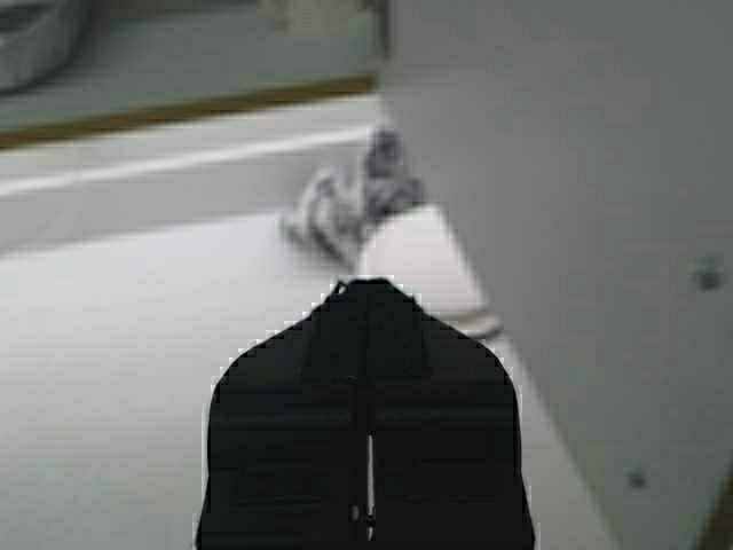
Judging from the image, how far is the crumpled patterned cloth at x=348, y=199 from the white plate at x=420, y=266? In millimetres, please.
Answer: 152
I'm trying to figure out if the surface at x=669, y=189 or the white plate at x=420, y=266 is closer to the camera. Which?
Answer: surface at x=669, y=189
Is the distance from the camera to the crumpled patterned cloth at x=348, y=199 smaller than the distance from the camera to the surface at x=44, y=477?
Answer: no
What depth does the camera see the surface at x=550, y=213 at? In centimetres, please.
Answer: 28.2
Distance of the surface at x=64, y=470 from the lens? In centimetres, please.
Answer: 78.4
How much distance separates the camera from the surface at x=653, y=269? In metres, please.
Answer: 0.214
